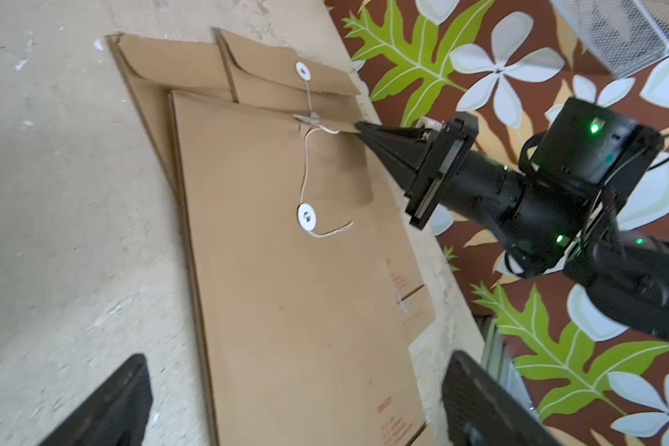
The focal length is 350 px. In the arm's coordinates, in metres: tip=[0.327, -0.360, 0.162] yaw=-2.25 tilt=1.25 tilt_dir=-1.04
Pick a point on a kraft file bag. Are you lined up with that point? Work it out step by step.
Kraft file bag: pixel (294, 300)
Spot straight below the gripper: (95, 408)
Error right in the image ≈ 0.132 m
Error up in the image ≈ 0.077 m
Image right, in the arm's axes = (cos(yaw), sin(yaw)) = (cos(-2.25), sin(-2.25)) = (-0.628, -0.778)
Image up, in the arm's axes = (-sin(yaw), cos(yaw)) = (0.778, -0.628)
Move = error right * image right + error up * image up = 0.132 * (-0.628, -0.778) + 0.077 * (0.778, -0.628) = (-0.023, -0.151) m
Target = tip + move = (0.327, -0.360) + (-0.023, -0.151) = (0.304, -0.511) m
Distance to move = sqrt((-0.023)^2 + (-0.151)^2) = 0.153 m
Lined up (within 0.02 m)? 0.153 >= 0.02, so no
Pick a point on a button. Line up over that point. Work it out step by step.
Button: pixel (307, 216)
Spot straight below the gripper: (95, 408)
Error right in the image ≈ 0.145 m
Error up in the image ≈ 0.156 m
Image right, in the arm's axes = (cos(yaw), sin(yaw)) = (cos(-2.25), sin(-2.25)) = (-0.628, -0.778)
Image up, in the arm's axes = (-sin(yaw), cos(yaw)) = (0.778, -0.628)
Move = error right * image right + error up * image up = 0.145 * (-0.628, -0.778) + 0.156 * (0.778, -0.628) = (0.030, -0.211) m
Target = tip + move = (0.327, -0.360) + (0.030, -0.211) = (0.357, -0.571) m
Distance to move = sqrt(0.030^2 + (-0.211)^2) = 0.213 m
Lined up before moving (within 0.02 m)? 0.213 >= 0.02, so no
